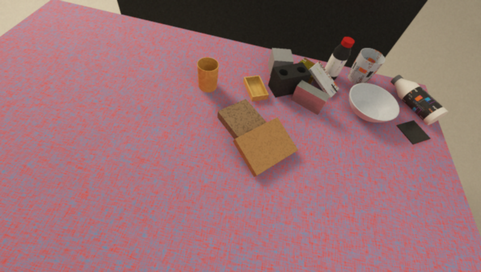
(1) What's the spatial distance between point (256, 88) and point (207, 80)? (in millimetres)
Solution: 141 mm
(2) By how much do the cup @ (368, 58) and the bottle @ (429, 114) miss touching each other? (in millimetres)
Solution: 58 mm
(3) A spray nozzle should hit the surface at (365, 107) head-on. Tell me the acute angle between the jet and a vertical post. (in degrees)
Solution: 0 deg
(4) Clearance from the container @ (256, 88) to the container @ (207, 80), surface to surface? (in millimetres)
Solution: 75 mm
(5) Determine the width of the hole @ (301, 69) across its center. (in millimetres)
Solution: 24 mm
